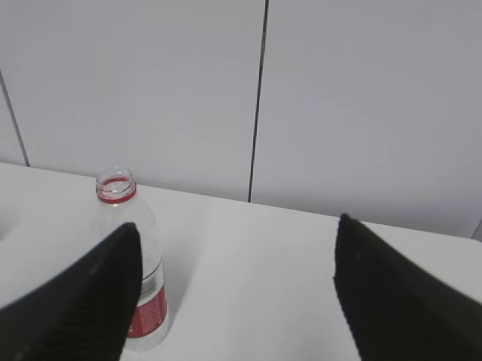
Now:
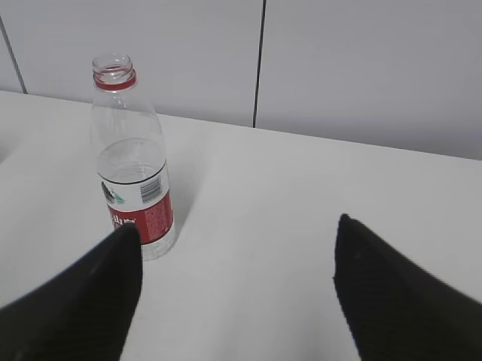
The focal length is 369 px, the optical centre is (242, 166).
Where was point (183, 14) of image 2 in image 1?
[182, 100]
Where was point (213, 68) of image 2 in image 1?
[210, 146]
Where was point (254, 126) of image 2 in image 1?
[250, 200]
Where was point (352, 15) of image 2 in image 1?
[339, 104]
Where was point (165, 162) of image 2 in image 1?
[161, 258]
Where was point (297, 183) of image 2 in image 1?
[291, 262]
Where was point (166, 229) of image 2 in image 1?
[160, 321]
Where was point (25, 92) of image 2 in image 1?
[27, 164]
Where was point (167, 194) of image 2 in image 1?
[162, 288]
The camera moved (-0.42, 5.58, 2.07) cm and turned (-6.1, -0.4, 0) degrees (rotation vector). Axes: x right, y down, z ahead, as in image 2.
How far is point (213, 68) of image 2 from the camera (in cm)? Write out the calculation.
Match in image 1: (210, 146)
Lens distortion: small
With the camera's turn undone = (210, 146) rotated by (6.1, 0.4, 0) degrees = (212, 106)
Disparity in y = 106 - 68 = 38 px
Pixels from centre = 106 - 166 = -60 px
Depth = (focal length · move down - pixels from centre · move ahead) / disparity = (369 · 5.58 - (-60) · 2.07) / 38 = (2059.02 - (-124.2)) / 38 = 2183.22 / 38 = 57.5 cm
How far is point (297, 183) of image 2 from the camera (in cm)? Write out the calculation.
Match in image 1: (291, 262)
Lens distortion: small
With the camera's turn undone = (291, 262) rotated by (6.1, 0.4, 0) degrees = (293, 221)
Disparity in y = 221 - 183 = 38 px
Pixels from centre = 221 - 166 = 55 px
Depth = (focal length · move down - pixels from centre · move ahead) / disparity = (369 · 5.58 - 55 · 2.07) / 38 = (2059.02 - 113.85) / 38 = 1945.17 / 38 = 51.2 cm
